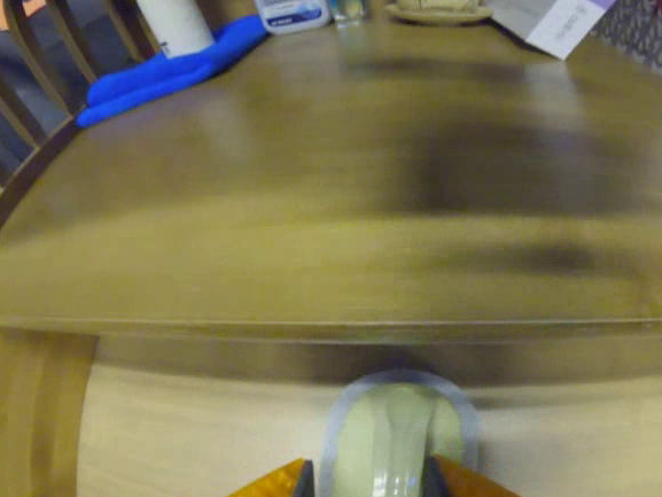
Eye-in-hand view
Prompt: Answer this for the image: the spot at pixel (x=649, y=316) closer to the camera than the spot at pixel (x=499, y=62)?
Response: Yes

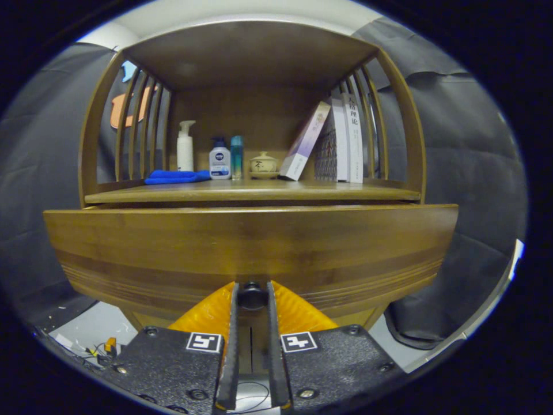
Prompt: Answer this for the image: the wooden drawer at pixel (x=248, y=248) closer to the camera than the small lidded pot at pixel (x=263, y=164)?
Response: Yes

